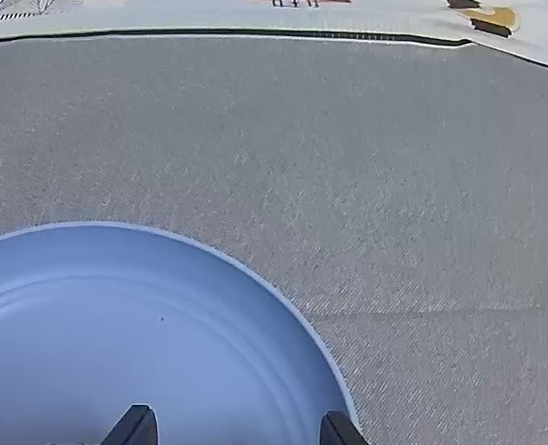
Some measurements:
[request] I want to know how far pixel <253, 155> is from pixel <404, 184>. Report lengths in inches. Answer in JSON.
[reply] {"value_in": 3.2}
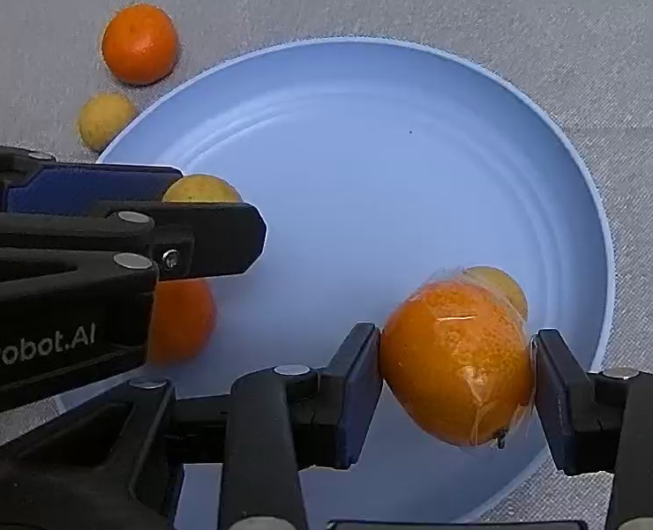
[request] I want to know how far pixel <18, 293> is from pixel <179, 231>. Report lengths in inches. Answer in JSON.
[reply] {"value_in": 2.5}
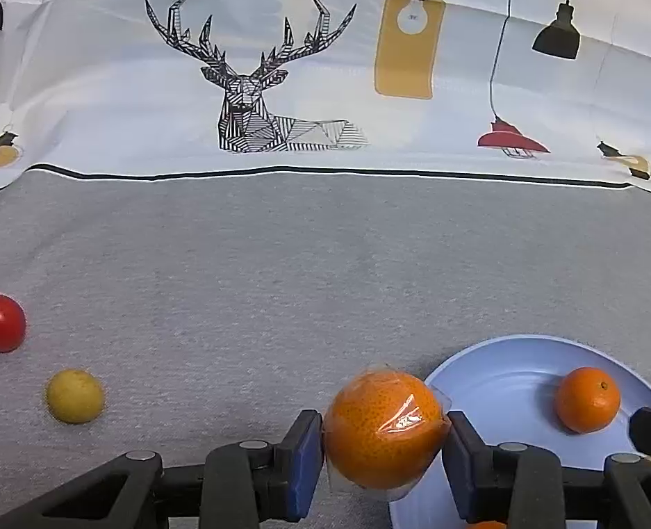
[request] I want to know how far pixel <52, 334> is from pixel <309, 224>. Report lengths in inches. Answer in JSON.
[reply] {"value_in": 7.4}
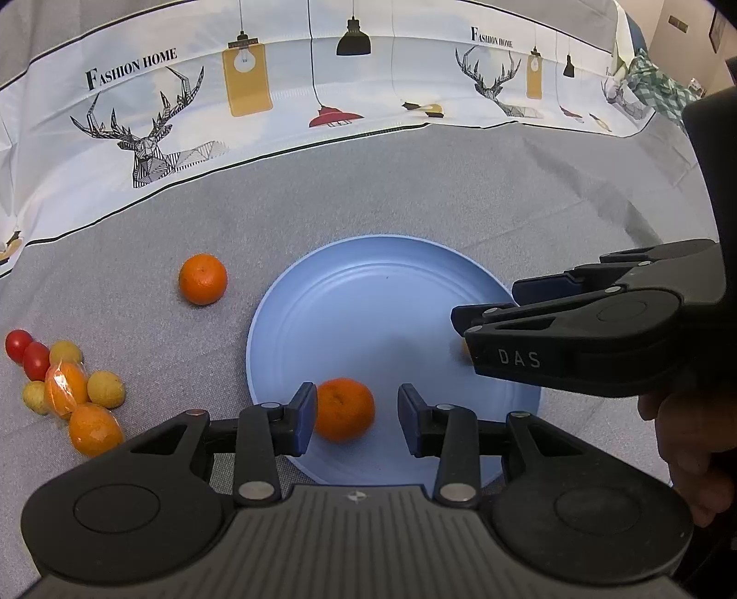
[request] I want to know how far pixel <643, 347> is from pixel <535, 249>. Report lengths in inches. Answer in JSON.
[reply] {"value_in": 11.4}
